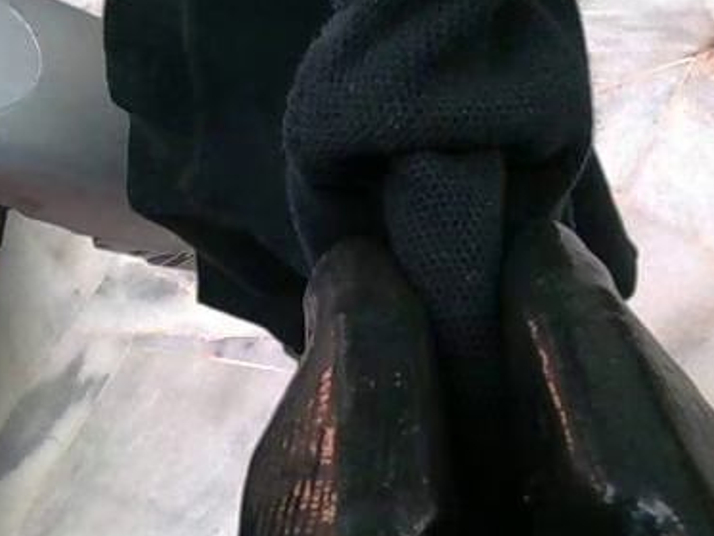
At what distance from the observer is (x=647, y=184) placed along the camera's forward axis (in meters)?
0.911

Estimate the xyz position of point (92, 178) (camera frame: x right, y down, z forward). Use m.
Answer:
(-0.100, -0.033, 0.297)

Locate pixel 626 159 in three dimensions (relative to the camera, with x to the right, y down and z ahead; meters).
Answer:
(0.327, -0.130, 0.932)

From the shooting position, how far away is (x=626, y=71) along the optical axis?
3.228 ft

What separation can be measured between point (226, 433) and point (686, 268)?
57.2 centimetres

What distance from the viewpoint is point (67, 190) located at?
297 mm

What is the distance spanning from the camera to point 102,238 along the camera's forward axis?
1.083ft

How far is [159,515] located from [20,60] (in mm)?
745

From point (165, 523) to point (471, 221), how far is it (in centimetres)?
92.2

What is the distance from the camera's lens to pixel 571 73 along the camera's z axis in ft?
0.275

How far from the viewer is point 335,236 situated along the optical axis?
3.40 inches

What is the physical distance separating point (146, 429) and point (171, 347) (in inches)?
4.40

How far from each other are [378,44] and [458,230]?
2.0 cm

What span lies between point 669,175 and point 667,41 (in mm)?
196

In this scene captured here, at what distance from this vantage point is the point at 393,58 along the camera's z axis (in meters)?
0.077

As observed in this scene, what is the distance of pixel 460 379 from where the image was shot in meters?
0.073

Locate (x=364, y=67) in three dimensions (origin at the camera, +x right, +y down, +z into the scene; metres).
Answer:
(0.001, -0.020, 0.078)

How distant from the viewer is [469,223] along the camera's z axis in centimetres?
7.7
